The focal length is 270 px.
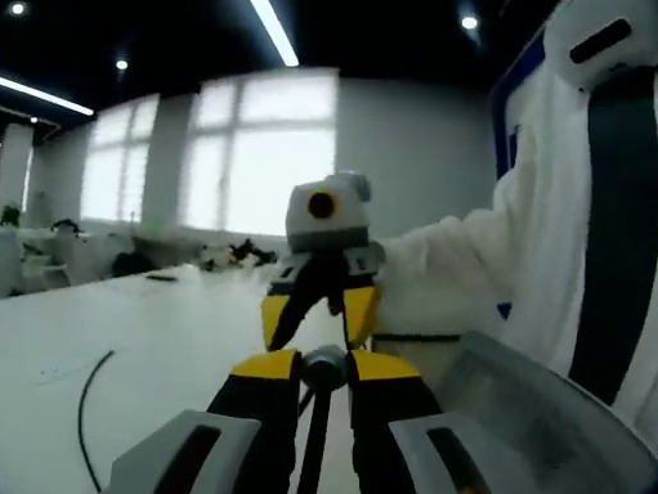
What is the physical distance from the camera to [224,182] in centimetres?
259.8

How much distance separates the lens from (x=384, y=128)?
2.36 metres

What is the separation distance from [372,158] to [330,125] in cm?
53.5

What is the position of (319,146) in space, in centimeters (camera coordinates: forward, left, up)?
(246.7, 8.3, 96.0)

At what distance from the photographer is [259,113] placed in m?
2.51

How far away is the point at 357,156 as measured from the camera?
7.929 feet

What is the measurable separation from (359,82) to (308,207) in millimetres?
2667

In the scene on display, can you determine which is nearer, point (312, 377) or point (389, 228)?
point (312, 377)

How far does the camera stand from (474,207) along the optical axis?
7.571ft

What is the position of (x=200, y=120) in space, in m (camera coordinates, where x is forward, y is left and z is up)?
(2.592, 1.459, 1.417)

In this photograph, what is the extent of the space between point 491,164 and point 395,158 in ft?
3.25

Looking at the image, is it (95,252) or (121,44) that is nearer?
(95,252)

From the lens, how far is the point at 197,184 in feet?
8.68

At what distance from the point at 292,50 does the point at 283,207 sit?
147.6 cm

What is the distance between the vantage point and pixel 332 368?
0.373ft

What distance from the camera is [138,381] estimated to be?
0.40m

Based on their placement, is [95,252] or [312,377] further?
[95,252]

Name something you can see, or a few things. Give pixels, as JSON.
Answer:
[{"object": "cable gland", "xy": [323, 367]}]
